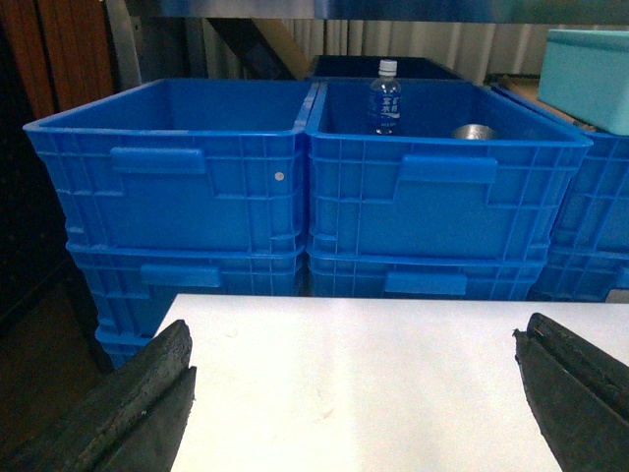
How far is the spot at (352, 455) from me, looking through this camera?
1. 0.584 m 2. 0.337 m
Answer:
2.
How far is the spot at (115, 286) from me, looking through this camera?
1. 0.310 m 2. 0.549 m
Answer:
2.
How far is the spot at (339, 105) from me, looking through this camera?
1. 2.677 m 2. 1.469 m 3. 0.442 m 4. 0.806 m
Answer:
4.
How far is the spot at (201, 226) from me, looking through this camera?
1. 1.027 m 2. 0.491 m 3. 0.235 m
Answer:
2.
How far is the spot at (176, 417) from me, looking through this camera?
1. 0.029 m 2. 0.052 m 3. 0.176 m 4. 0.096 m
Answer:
4.
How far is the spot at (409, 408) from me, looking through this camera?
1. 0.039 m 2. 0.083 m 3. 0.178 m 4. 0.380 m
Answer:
4.
